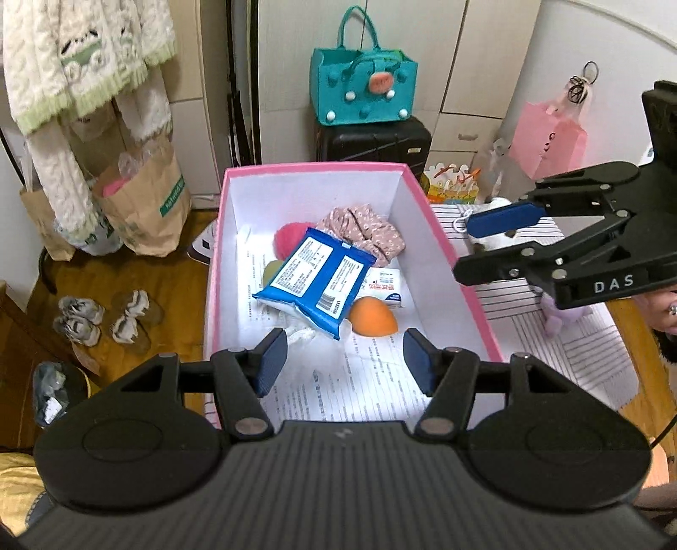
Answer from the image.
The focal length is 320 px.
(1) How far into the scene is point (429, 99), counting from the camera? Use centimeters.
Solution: Around 103.0 centimeters.
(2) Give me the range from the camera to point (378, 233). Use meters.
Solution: It's roughly 0.368 meters from the lens.
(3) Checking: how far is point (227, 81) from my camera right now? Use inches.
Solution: I'd estimate 40.7 inches.
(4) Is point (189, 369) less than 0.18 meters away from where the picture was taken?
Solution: yes
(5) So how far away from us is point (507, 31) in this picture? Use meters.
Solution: Approximately 0.816 meters.
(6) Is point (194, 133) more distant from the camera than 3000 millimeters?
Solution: no
